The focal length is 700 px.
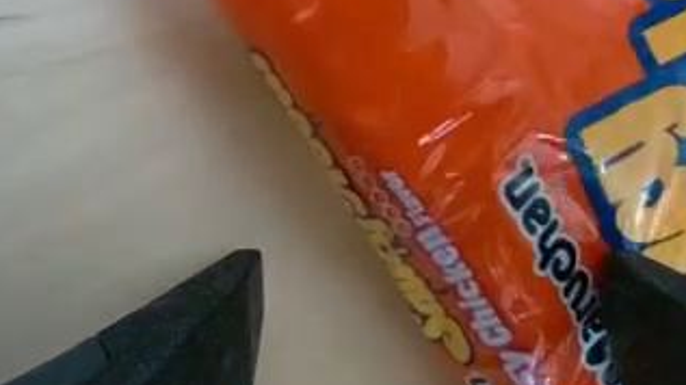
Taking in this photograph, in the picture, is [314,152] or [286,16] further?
[314,152]

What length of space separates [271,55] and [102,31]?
1.05 inches

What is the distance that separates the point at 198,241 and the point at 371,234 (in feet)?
0.087

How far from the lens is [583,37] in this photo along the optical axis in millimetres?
102

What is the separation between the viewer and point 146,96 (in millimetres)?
107

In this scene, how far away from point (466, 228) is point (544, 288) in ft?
0.050

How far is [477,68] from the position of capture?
97 mm

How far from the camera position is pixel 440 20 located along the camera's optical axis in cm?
9.6

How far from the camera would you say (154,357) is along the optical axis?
71mm

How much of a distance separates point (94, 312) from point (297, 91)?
0.043 metres

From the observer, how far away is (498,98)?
3.86 inches

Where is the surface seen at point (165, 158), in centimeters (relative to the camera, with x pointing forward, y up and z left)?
(10.8, 0.5, 2.7)

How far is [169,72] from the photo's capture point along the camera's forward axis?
109mm

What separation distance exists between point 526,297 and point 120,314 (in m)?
0.059

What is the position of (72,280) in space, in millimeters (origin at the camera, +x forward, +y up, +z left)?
(101, -12, 38)

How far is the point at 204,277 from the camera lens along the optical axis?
9.5 cm

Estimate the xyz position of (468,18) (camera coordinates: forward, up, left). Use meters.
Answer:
(0.096, 0.024, -0.018)

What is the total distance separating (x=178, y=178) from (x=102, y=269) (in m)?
0.017

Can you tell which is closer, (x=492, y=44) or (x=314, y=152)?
(x=492, y=44)

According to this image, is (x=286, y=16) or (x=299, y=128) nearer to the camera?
(x=286, y=16)

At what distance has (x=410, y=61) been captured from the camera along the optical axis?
9.6 centimetres
